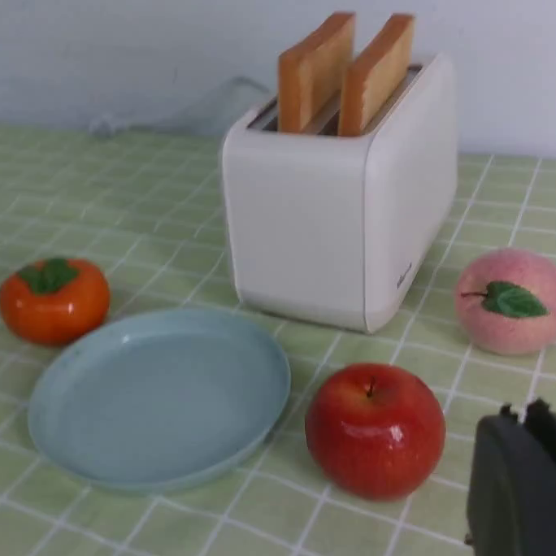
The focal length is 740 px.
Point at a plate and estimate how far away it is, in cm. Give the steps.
Location: (161, 397)
Opposite edges: (28, 423), (290, 379)
Size in the image = √((290 - 28)² + (423 - 379)²) = 266 px
Real size ≈ 18.7 cm
Distance = focal length × real size / size in the image = 740 × 18.7 / 266 = 52.0 cm
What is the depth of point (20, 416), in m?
0.550
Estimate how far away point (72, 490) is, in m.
0.484
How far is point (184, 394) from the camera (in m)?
0.541
